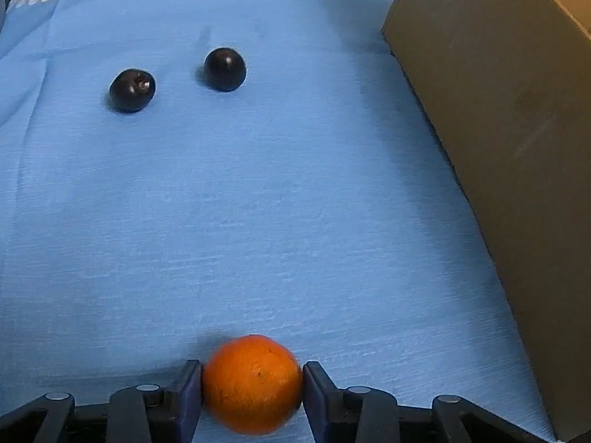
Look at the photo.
How do the small orange fruit and the blue fan-print sheet compare, which is closer to the camera?
the small orange fruit
What's the minimum gripper opening that fits around the small orange fruit?
0.034 metres
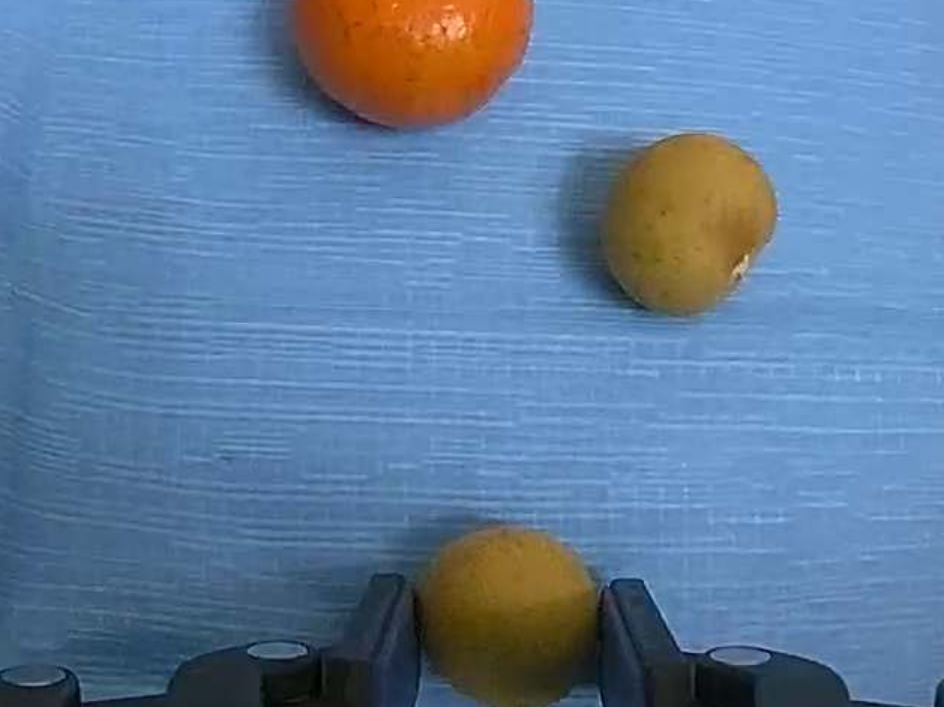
What's the minimum gripper opening that fits around the yellow fruit at pixel (694, 209)?
0.025 metres
